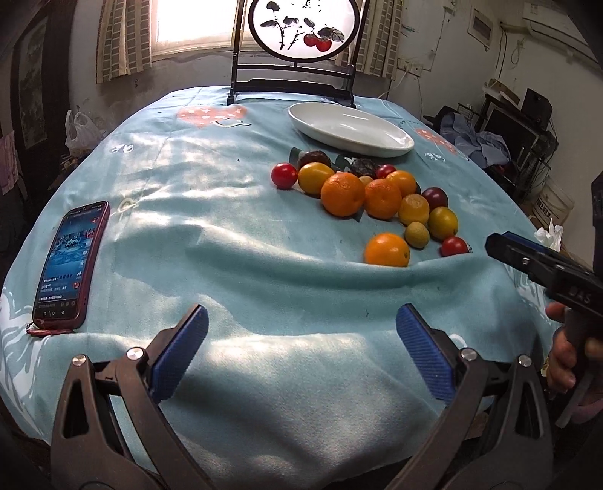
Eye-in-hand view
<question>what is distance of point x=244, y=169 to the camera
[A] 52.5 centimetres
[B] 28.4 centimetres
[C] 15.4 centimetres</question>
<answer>B</answer>
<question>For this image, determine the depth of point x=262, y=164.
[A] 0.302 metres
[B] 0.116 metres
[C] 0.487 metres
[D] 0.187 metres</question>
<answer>A</answer>
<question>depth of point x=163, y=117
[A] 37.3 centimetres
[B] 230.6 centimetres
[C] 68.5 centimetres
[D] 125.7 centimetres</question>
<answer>A</answer>
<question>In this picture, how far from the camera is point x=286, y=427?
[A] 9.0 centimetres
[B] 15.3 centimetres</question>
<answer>A</answer>
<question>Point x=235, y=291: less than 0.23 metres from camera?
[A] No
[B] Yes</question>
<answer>B</answer>
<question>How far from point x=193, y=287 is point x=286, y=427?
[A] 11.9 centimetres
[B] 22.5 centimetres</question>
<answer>A</answer>
